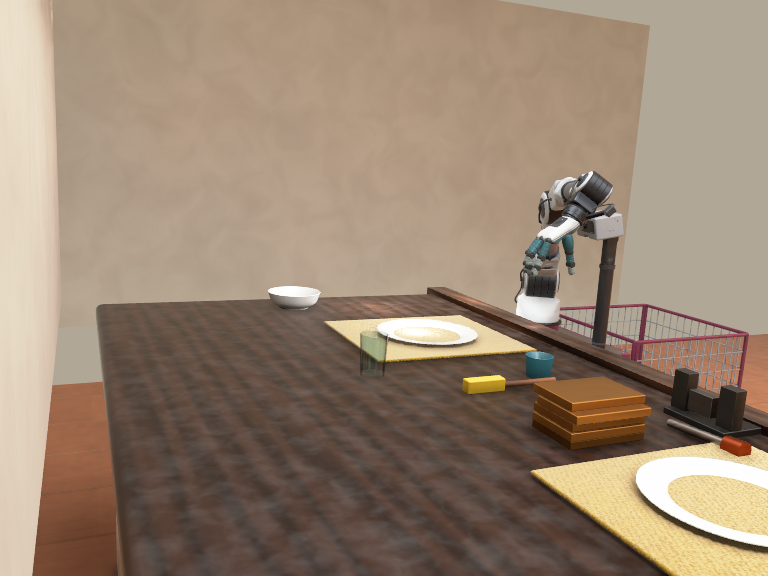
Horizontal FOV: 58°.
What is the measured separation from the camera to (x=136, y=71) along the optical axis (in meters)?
5.359

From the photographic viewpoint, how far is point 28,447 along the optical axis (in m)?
0.786

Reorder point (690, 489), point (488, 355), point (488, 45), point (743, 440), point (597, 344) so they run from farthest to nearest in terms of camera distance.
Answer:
point (488, 45)
point (597, 344)
point (488, 355)
point (743, 440)
point (690, 489)

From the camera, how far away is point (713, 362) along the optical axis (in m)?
5.505

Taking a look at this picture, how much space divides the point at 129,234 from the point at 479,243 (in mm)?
3256

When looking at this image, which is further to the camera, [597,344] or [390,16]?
[390,16]

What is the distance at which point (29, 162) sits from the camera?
0.921 m

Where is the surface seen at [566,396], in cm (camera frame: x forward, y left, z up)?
(133.0, -34.9, -20.8)

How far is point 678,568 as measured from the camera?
0.908 meters

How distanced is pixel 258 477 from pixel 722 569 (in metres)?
0.685

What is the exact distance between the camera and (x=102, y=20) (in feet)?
17.069

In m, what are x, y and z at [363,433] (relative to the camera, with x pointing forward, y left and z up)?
(1.329, 0.039, -0.278)

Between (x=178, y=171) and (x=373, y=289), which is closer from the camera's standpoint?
(x=178, y=171)

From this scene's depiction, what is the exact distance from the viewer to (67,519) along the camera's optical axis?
269.8 cm

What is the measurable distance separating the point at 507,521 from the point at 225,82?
17.178 ft

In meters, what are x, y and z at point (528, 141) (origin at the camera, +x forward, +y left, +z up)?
(6.875, -1.429, 1.449)

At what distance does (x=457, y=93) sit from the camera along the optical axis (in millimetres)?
6472

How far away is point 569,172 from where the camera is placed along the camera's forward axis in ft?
23.425

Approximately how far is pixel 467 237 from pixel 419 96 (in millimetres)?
1425

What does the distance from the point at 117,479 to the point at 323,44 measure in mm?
5338

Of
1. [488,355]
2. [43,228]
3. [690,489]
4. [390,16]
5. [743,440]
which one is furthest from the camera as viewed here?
[390,16]

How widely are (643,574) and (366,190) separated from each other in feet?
18.208
